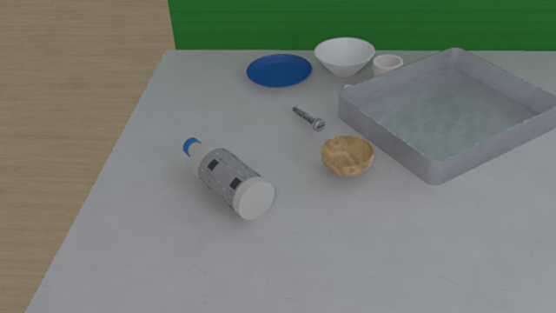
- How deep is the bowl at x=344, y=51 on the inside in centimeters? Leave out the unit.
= 4.1
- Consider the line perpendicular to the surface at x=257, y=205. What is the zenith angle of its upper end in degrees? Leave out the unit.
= 90
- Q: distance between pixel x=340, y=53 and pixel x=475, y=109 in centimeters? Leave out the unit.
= 30.2
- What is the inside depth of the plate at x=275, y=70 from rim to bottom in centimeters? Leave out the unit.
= 1.1
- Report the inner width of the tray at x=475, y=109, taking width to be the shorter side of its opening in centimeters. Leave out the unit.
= 25.5
